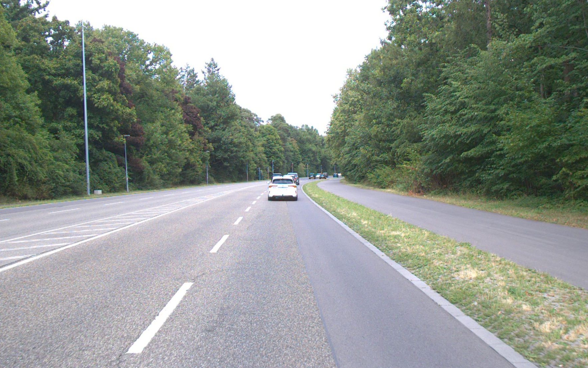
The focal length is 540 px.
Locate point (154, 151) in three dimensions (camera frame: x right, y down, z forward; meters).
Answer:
(-16.48, -3.70, 63.29)

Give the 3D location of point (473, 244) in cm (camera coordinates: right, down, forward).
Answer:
(375, 120, 1124)

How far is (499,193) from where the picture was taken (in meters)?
24.1

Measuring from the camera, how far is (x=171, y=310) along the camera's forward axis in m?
6.05

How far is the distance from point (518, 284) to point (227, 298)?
388cm

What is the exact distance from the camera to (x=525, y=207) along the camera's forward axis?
1915 centimetres

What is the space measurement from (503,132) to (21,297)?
18.3 m

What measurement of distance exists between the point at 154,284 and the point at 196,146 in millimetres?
70680

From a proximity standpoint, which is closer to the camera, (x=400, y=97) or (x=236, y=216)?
(x=236, y=216)

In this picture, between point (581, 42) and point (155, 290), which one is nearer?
point (155, 290)

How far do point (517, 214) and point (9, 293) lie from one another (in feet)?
49.9

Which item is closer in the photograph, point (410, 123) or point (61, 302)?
point (61, 302)

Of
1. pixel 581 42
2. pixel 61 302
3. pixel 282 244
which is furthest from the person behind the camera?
pixel 581 42

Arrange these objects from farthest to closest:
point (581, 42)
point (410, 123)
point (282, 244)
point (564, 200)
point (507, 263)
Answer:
point (410, 123) → point (581, 42) → point (564, 200) → point (282, 244) → point (507, 263)

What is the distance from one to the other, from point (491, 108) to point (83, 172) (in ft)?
110

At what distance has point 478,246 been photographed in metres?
10.9

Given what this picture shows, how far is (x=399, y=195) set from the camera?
32005mm

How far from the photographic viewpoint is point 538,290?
23.1ft

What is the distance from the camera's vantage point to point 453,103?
1096 inches

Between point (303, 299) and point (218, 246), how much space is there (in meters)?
5.02

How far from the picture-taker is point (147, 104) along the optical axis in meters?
78.7

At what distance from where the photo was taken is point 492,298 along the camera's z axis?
21.5 feet

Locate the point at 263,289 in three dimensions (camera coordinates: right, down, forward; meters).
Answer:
(-0.41, 1.34, 7.18)
